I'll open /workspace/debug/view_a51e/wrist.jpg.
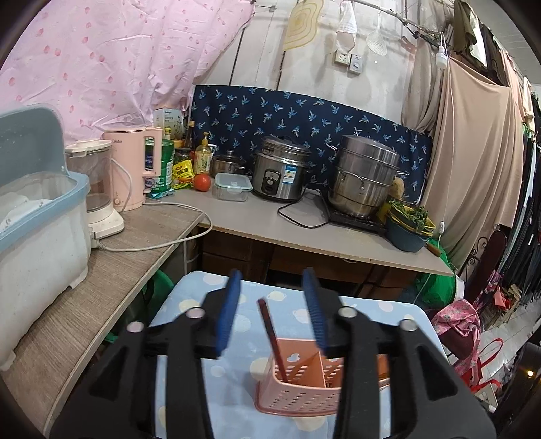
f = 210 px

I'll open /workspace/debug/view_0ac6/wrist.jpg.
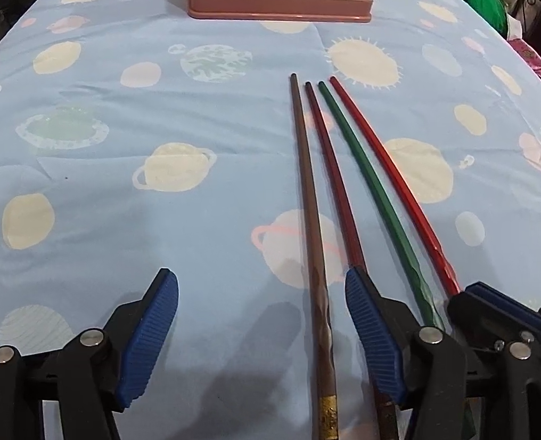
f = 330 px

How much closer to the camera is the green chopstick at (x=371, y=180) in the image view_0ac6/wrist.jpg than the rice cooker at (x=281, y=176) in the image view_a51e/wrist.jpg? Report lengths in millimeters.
669
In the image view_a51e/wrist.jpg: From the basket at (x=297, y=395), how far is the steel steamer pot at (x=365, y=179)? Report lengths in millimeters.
748
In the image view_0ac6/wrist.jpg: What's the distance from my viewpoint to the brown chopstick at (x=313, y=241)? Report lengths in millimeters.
157
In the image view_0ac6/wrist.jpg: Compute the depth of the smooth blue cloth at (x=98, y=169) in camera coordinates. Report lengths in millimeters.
161
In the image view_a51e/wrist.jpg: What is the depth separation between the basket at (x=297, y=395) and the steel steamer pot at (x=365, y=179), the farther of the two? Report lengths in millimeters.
572
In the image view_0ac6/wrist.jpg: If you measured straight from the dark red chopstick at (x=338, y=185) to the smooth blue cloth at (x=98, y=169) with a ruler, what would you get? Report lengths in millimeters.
132
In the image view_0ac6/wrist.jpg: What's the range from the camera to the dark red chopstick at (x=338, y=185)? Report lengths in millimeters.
174
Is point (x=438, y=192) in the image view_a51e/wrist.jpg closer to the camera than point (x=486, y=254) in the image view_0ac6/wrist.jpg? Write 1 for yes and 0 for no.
0
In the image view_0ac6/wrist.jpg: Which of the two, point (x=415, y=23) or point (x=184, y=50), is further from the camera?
point (x=415, y=23)
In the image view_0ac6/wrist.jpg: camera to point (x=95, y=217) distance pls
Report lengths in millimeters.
148
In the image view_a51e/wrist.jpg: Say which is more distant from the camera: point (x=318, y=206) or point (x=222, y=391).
point (x=318, y=206)
